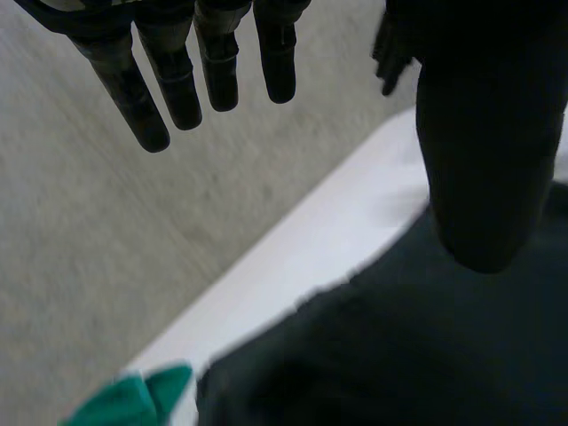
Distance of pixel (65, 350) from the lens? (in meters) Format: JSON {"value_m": 0.593}
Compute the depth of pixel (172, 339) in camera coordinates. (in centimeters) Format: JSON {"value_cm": 60.6}
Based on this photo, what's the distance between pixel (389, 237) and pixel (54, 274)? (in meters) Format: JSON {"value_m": 0.551}
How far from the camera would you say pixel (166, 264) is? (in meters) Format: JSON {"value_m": 0.678}
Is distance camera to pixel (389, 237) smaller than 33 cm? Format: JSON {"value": false}
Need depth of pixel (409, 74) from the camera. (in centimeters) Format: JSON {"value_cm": 102.0}
